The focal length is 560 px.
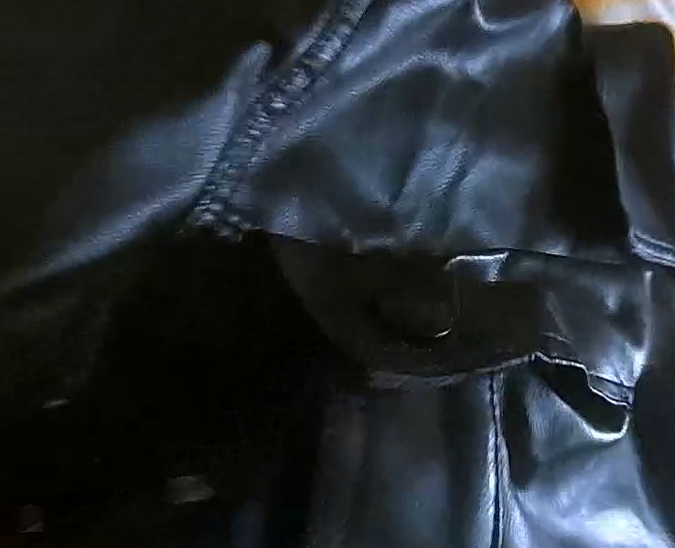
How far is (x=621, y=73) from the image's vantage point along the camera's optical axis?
21.2 centimetres

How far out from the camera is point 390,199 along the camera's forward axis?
0.143m

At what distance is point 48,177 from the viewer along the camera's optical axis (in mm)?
87

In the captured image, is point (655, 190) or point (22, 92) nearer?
point (22, 92)

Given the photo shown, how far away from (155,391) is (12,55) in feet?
0.221

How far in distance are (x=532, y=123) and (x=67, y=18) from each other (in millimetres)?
147

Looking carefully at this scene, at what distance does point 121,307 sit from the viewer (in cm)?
10.2

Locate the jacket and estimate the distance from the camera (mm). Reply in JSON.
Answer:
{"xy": [483, 172], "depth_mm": 164}

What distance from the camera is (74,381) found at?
9.6 cm

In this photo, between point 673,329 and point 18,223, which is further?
point 673,329

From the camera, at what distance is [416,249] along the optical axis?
14.7cm

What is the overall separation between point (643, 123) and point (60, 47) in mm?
220

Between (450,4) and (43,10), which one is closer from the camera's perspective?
(43,10)

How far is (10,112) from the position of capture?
85 millimetres

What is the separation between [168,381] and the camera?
103 millimetres

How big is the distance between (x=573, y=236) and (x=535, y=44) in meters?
0.070

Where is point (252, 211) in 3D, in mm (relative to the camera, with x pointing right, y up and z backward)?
(-18, 13, -119)

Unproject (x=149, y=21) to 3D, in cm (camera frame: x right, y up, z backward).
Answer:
(-4.0, 4.8, -10.1)
